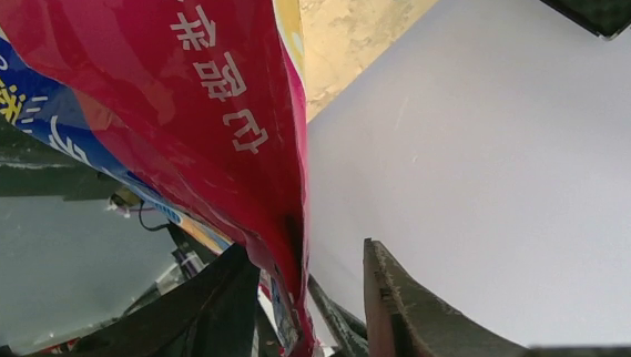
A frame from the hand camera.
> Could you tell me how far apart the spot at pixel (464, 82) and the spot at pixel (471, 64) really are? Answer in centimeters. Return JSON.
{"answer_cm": 3.1}
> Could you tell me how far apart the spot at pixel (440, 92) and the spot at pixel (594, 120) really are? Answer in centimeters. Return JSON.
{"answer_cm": 23.7}
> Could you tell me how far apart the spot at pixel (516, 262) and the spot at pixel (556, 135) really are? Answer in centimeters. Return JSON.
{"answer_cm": 20.6}
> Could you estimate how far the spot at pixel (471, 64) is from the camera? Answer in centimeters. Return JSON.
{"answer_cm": 76.2}
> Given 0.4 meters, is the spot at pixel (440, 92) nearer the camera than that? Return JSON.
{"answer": false}
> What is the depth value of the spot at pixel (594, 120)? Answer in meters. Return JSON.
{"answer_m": 0.693}
